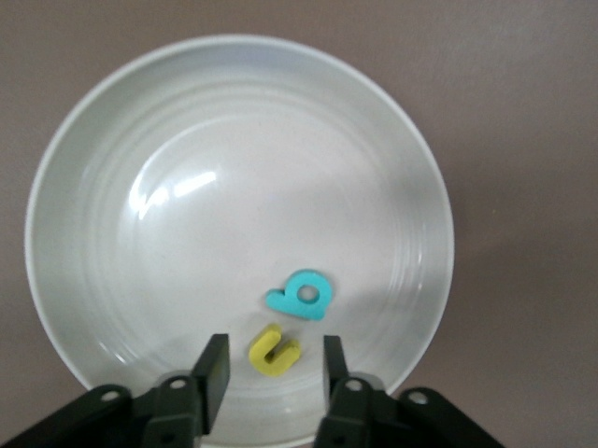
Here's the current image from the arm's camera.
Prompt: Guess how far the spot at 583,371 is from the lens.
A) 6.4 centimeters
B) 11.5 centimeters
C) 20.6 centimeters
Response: C) 20.6 centimeters

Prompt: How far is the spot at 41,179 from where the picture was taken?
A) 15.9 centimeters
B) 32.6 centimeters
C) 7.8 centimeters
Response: A) 15.9 centimeters

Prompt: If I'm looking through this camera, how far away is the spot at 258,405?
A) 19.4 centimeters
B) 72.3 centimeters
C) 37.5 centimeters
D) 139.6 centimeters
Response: A) 19.4 centimeters

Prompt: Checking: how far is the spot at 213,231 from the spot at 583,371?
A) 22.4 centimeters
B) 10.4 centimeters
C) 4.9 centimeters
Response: A) 22.4 centimeters

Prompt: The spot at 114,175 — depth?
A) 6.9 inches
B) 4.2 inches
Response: A) 6.9 inches

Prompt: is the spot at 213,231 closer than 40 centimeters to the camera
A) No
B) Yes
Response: B) Yes

